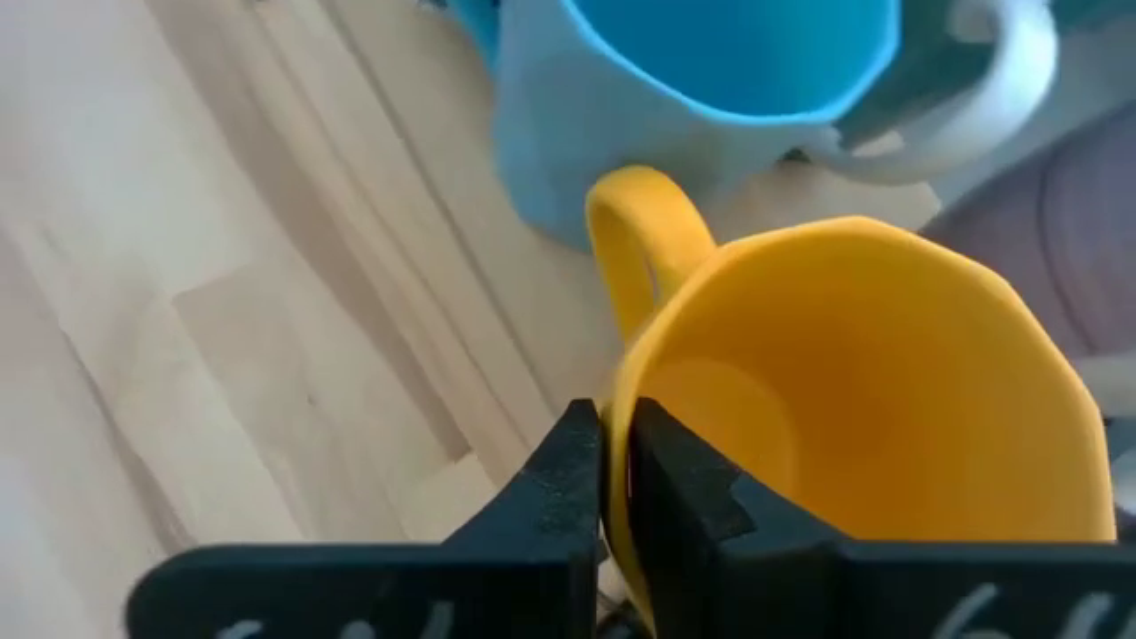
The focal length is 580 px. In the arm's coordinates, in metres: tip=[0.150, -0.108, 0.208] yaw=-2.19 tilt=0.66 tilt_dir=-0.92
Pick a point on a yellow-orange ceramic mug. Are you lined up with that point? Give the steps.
Yellow-orange ceramic mug: pixel (913, 419)
Where the gripper would land if it went straight down: (485, 460)
Gap right in the picture ≈ 0.076 m
Gap up in the picture ≈ 0.003 m
Picture right, in the arm's axes = (cos(yaw), sin(yaw)) = (cos(-2.19), sin(-2.19)) = (-0.580, -0.814)
Picture up, in the arm's axes = (-sin(yaw), cos(yaw)) = (0.814, -0.580)
Move = gap right × picture right + gap up × picture up = 0.076 × (-0.580, -0.814) + 0.003 × (0.814, -0.580) = (-0.042, -0.064) m
Target = tip + move = (0.150, -0.108) + (-0.042, -0.064) = (0.108, -0.172) m
Length of the move = √((-0.042)² + (-0.064)²) = 0.077 m
Lined up (within 0.02 m)? 0.077 ≥ 0.02, so no
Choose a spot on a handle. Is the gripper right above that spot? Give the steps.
Handle: pixel (1007, 96)
Where the gripper would land if it went straight down: (485, 460)
Gap right in the picture ≈ 0.095 m
Gap up in the picture ≈ 0.077 m
Picture right, in the arm's axes = (cos(yaw), sin(yaw)) = (cos(-2.19), sin(-2.19)) = (-0.580, -0.814)
Picture up, in the arm's axes = (-sin(yaw), cos(yaw)) = (0.814, -0.580)
Move = gap right × picture right + gap up × picture up = 0.095 × (-0.580, -0.814) + 0.077 × (0.814, -0.580) = (0.008, -0.122) m
Target = tip + move = (0.150, -0.108) + (0.008, -0.122) = (0.158, -0.230) m
Length of the move = √(0.008² + (-0.122)²) = 0.122 m
Lined up (within 0.02 m)? 0.122 ≥ 0.02, so no
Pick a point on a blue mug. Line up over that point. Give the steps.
Blue mug: pixel (632, 112)
Where the gripper would land if it went straight down: (485, 460)
Gap right in the picture ≈ 0.004 m
Gap up in the picture ≈ 0.067 m
Picture right, in the arm's axes = (cos(yaw), sin(yaw)) = (cos(-2.19), sin(-2.19)) = (-0.580, -0.814)
Picture up, in the arm's axes = (-sin(yaw), cos(yaw)) = (0.814, -0.580)
Move = gap right × picture right + gap up × picture up = 0.004 × (-0.580, -0.814) + 0.067 × (0.814, -0.580) = (0.052, -0.042) m
Target = tip + move = (0.150, -0.108) + (0.052, -0.042) = (0.202, -0.150) m
Length of the move = √(0.052² + (-0.042)²) = 0.067 m
Already lined up (within 0.02 m)? 0.067 ≥ 0.02, so no
